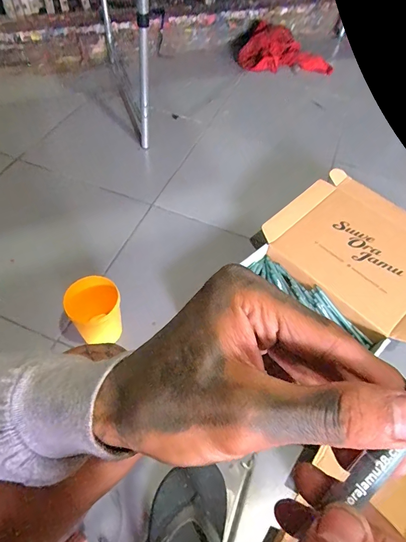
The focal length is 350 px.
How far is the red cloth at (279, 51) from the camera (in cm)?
132.6
